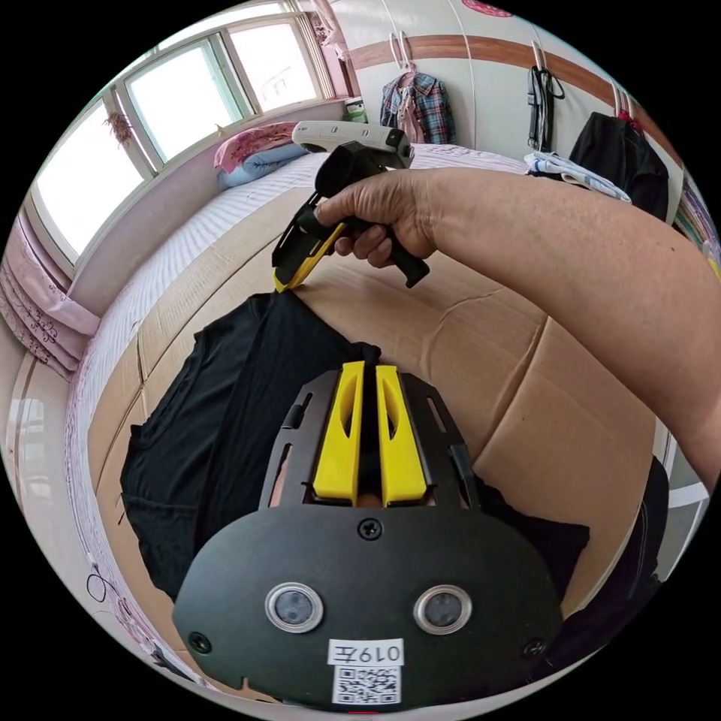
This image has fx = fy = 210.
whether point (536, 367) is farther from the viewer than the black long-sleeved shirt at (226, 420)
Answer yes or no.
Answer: No.
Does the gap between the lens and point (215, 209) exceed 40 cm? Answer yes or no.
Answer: Yes.
